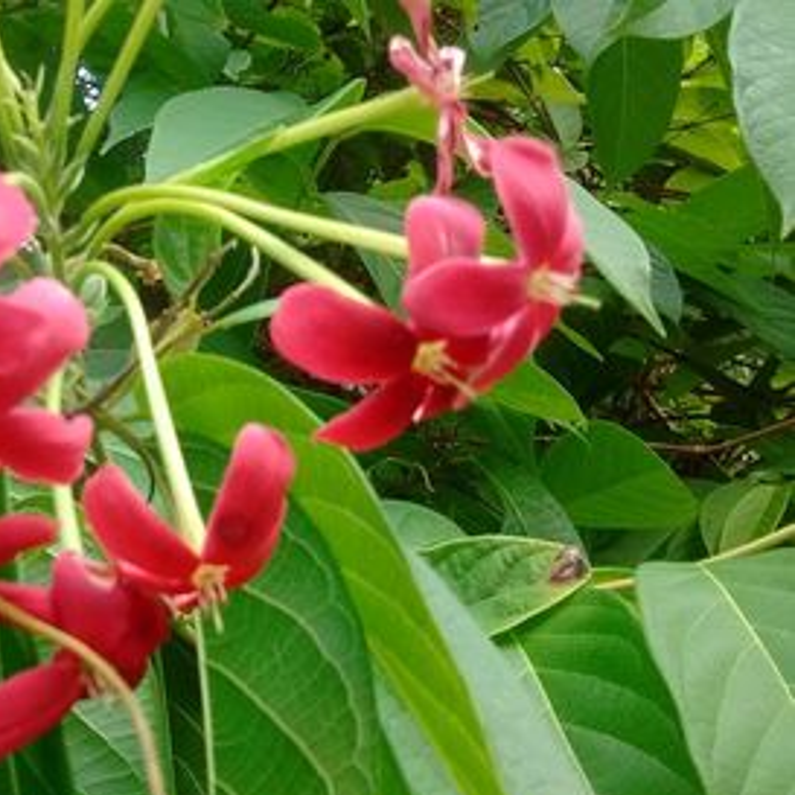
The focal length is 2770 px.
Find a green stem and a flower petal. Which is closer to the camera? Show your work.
Green stem: pixel (260, 214), depth ≈ 42.6 cm
Flower petal: pixel (248, 505), depth ≈ 36.4 cm
Compare the depths: 36.4 < 42.6
Closer to the camera: flower petal
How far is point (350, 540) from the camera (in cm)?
41.9
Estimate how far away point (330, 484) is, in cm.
41.7
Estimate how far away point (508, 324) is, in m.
0.374
